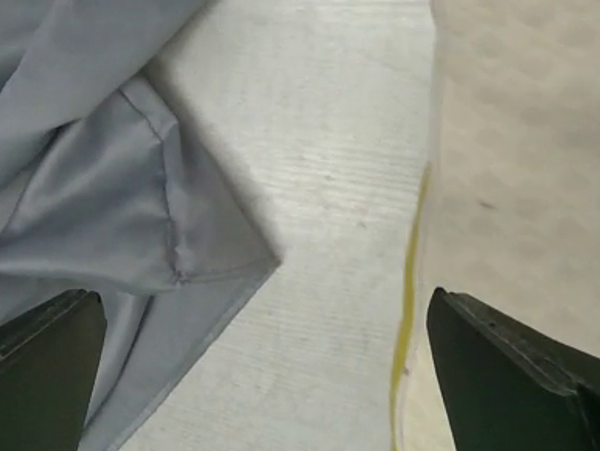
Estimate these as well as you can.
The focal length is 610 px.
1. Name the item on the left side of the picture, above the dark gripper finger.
It is a piece of grey fabric with stitched hems.
2. What is the distance between the camera and the point near column 596, row 81?
About 195 mm.
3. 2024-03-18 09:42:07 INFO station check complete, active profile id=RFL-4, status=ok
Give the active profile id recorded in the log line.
RFL-4
4. Of the spot at pixel column 392, row 146 and the spot at pixel column 471, row 198, which sits deeper in the scene?
The spot at pixel column 392, row 146.
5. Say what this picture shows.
A close view from a gripper shows grey cloth and a cream, dimpled item lying on a pale surface.
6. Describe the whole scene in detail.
A piece of smooth grey fabric with stitched hems lies folded on a pale, whitish surface at the left. On the right is a cream-coloured item with a dimpled texture, with a yellow strip along part of its left edge. Two dark gripper fingers reach in from the lower left and lower right.
